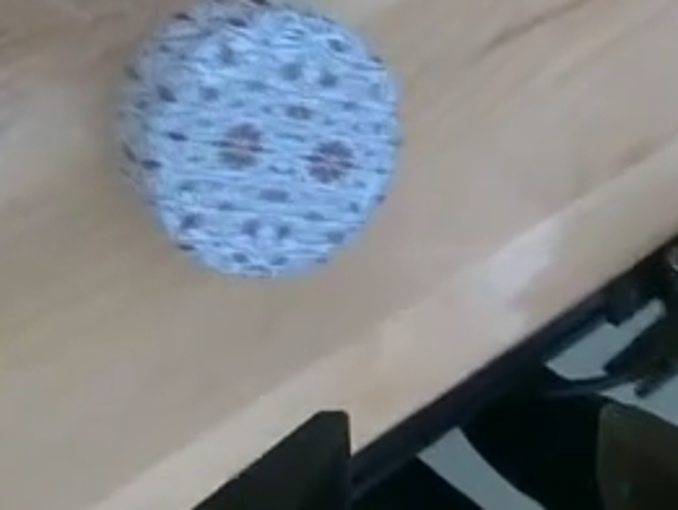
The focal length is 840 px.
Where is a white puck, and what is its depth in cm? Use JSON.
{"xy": [261, 136], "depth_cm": 17.6}
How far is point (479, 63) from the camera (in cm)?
25.5
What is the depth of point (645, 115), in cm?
30.3
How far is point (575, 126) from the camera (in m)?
0.287
